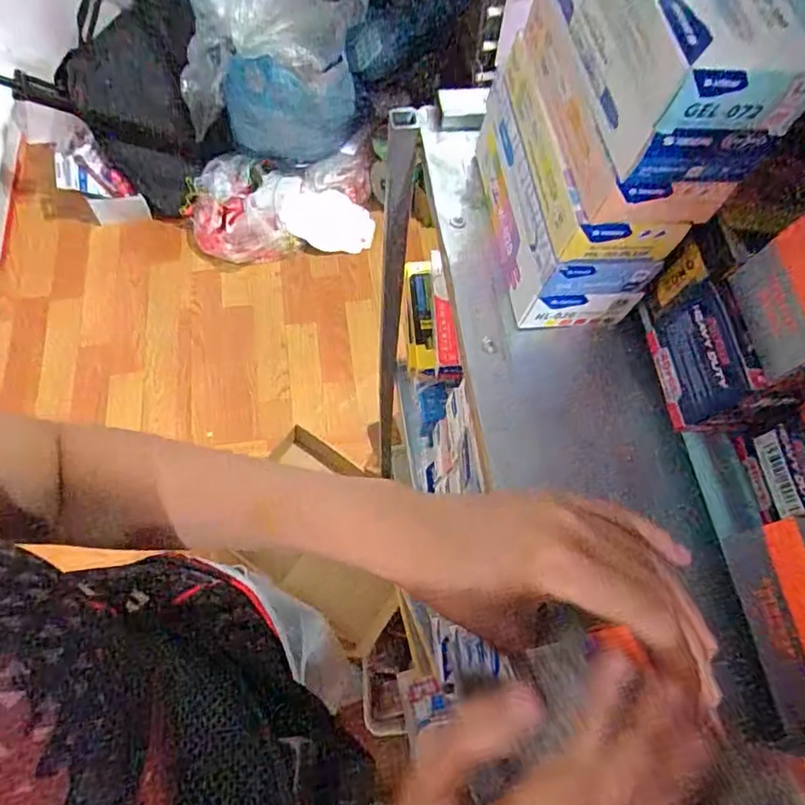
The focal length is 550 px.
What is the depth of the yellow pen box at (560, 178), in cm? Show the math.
Edge pixels: (500, 69), (667, 255)
True span: about 13.3 cm
Apparent span = sqrt((667 - 500)^2 + (255 - 69)^2) = 250 px
Distance = focal length * true span / apparent span = 550 * 13.3 / 250 = 29.3 cm
